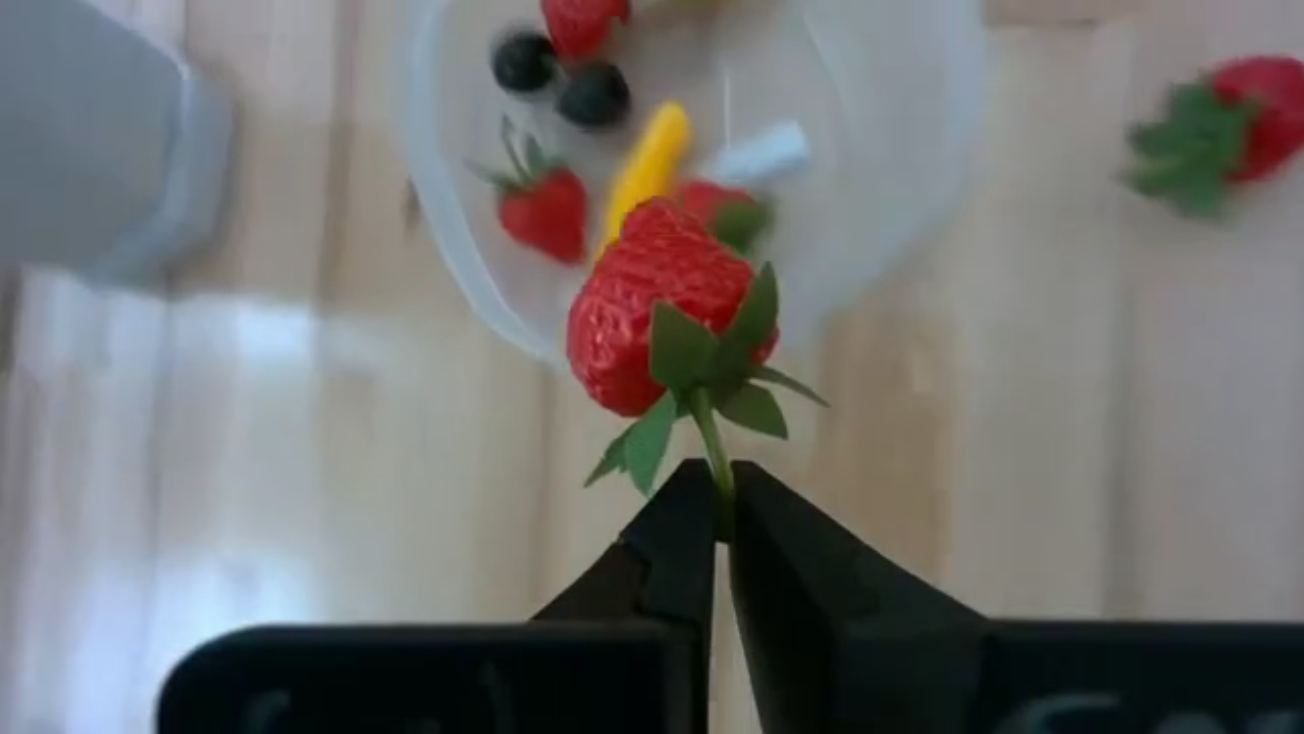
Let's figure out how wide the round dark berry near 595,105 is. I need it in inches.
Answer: approx. 1 in
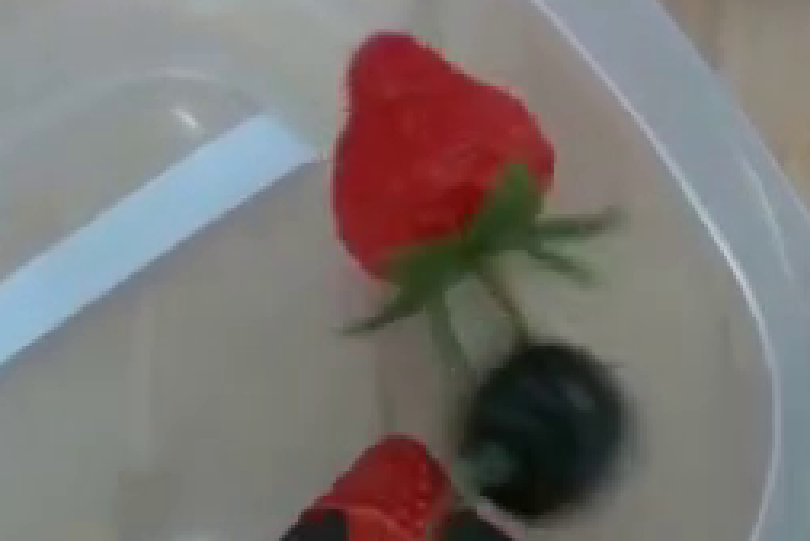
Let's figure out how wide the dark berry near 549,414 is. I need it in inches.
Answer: approx. 1 in
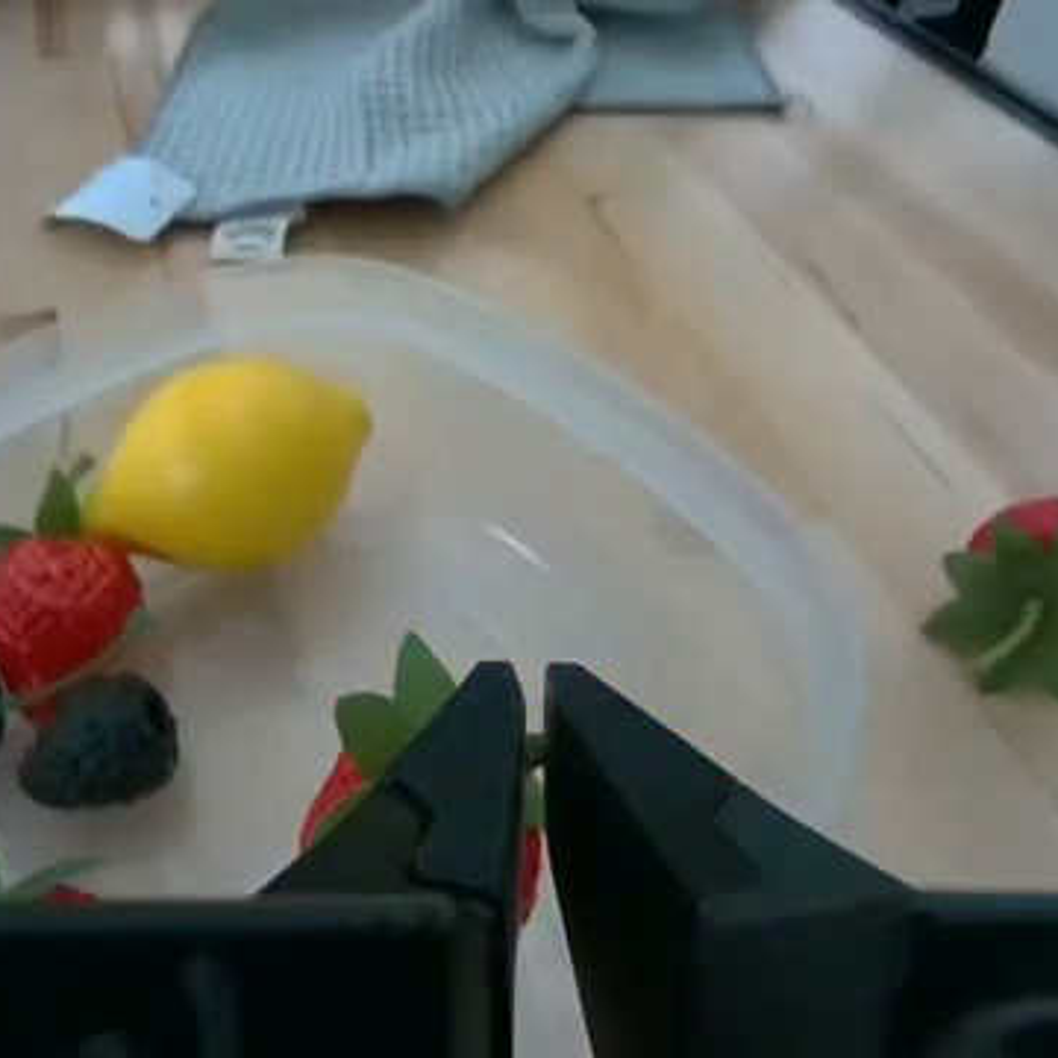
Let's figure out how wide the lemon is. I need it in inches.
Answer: approx. 2 in
